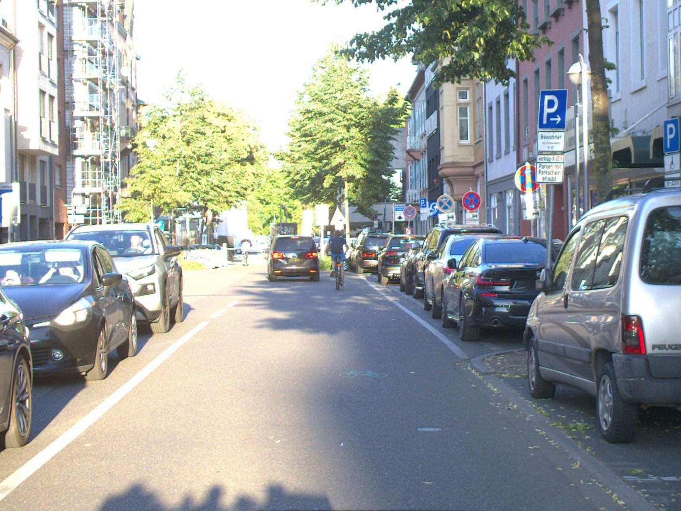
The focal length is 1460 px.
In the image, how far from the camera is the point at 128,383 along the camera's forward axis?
584 inches

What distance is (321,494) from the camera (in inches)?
338

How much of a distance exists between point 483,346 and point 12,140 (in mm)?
41629

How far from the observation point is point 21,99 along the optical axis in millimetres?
63623

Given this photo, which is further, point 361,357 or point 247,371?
point 361,357

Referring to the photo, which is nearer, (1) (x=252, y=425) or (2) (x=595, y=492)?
(2) (x=595, y=492)

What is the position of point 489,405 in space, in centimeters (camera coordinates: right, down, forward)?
(133, 133, 1300)

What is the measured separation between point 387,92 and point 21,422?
63.7 m

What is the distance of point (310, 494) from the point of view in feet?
28.2

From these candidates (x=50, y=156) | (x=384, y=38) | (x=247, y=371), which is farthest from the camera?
(x=50, y=156)

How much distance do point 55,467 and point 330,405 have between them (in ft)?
12.6

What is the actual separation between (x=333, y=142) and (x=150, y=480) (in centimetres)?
6406

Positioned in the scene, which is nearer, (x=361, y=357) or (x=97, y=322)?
(x=97, y=322)

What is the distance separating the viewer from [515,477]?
9.14 metres

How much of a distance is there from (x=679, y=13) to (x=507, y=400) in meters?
16.1

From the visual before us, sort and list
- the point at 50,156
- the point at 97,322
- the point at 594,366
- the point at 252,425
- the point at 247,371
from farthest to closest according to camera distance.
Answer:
1. the point at 50,156
2. the point at 247,371
3. the point at 97,322
4. the point at 252,425
5. the point at 594,366

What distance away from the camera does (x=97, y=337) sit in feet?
47.1

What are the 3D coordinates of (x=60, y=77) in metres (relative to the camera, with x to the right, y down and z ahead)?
(-12.97, -8.20, 67.70)

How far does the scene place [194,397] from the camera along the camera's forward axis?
44.4 ft

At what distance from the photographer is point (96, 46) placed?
78.8 m

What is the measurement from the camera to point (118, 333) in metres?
15.1

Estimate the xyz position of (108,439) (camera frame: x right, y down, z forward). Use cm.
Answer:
(-172, 135, 1083)

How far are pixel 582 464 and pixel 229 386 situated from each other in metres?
5.35
